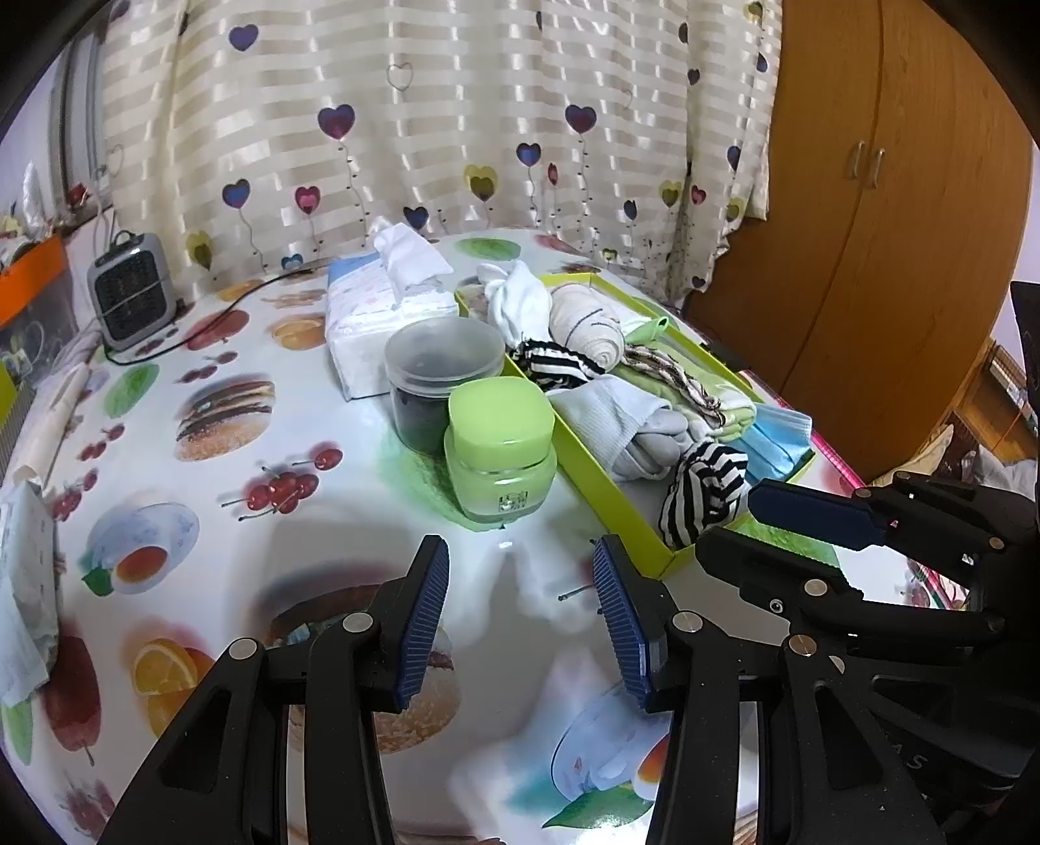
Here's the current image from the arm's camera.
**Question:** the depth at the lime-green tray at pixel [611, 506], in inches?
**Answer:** roughly 7.7 in

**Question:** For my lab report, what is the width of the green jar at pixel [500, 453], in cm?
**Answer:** roughly 5.0 cm

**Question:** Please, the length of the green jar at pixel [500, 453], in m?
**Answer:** roughly 0.071 m

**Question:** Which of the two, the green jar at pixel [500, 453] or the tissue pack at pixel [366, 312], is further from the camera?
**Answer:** the tissue pack

